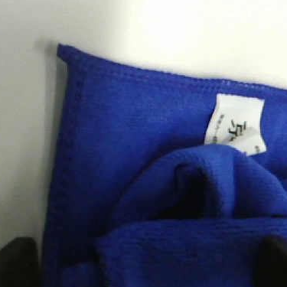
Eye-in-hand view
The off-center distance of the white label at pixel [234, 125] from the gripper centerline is 37 millimetres right.
